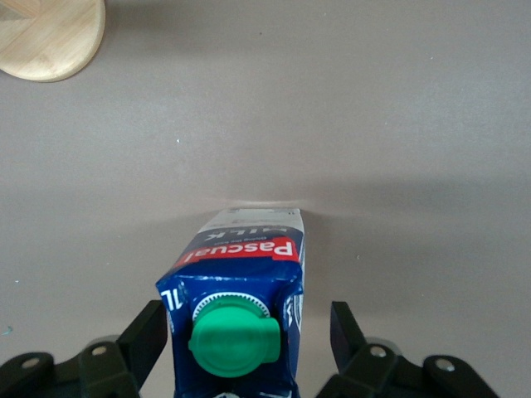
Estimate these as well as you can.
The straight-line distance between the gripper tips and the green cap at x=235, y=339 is 1.6 inches.
